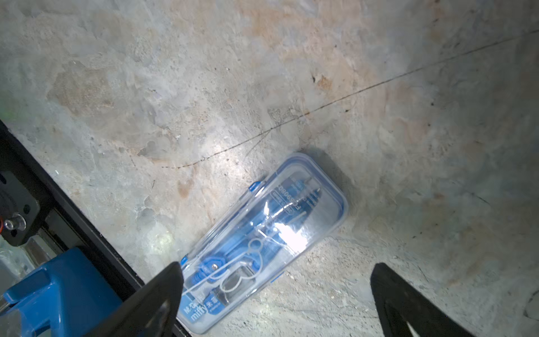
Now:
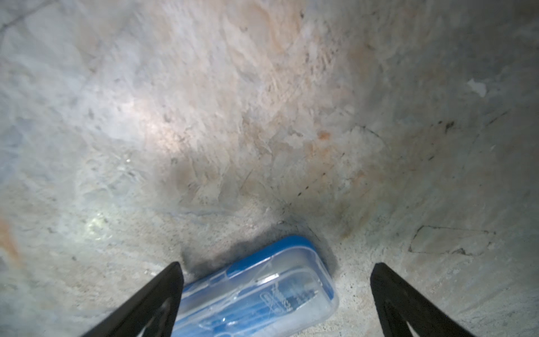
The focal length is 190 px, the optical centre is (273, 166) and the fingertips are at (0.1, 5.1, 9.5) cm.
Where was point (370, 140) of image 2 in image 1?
[478, 204]
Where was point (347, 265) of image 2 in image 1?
[454, 313]
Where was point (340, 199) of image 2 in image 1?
[449, 248]
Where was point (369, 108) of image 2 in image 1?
[478, 181]
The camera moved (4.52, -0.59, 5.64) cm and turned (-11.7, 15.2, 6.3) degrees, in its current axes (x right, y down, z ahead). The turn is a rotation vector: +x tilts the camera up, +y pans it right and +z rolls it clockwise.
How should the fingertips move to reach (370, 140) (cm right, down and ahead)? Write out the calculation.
In image 1: (478, 204)
Lens distortion: small
Without the rotation = (478, 204) rotated by (11.7, -15.2, -6.3) degrees = (391, 145)
Parallax in x = 391 − 370 = 21 px
Pixels from centre = 391 − 273 = 118 px
Depth = (focal length × move right − pixels from centre × move ahead) / parallax = (190 × 4.52 − 118 × 5.64) / 21 = (858.8 − 665.52) / 21 = 193.28 / 21 = 9.2 cm
Right of the camera = (x − centre x) × depth / focal length = (370 − 273) × 9.2 / 190 = 4.7 cm
Down from the camera = (y − centre y) × depth / focal length = (140 − 166) × 9.2 / 190 = -1.3 cm
Offset = (right, down, depth) − fingertips = (4.7, -1.3, 9.2) − (0.1, 5.1, 9.5) = (4.6, -6.4, -0.3) cm
Between the fingers? no
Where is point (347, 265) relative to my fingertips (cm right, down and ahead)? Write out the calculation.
In image 1: (454, 313)
Lens distortion: small
Without the rotation = (454, 313) rotated by (11.7, -15.2, -6.3) degrees = (372, 228)
Parallax in y = 228 − 265 = -37 px
Pixels from centre = 228 − 166 = 62 px
Depth = (focal length × move down − pixels from centre × move ahead) / parallax = (190 × (-0.59) − 62 × 5.64) / (-37) = (-112.1 − 349.68) / (-37) = -461.78 / (-37) = 12.5 cm
Right of the camera ≈ 4.9 cm
Down from the camera ≈ 6.1 cm
Offset = (right, down, depth) − fingertips = (4.9, 6.1, 12.5) − (0.1, 5.1, 9.5) = (4.8, 1.0, 3.0) cm
Between the fingers? no
